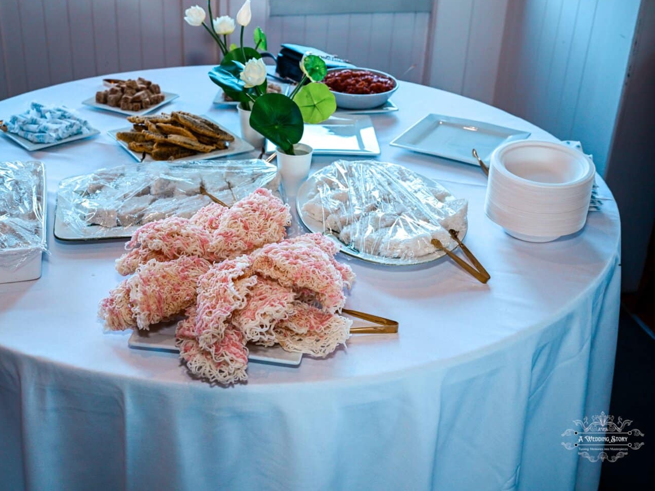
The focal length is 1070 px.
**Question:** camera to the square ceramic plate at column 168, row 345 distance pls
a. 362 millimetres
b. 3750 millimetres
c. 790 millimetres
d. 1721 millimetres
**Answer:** d

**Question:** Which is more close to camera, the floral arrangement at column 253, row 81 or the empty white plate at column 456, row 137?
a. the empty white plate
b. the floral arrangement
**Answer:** b

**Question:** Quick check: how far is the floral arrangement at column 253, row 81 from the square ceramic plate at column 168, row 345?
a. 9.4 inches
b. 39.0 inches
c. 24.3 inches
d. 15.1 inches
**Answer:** c

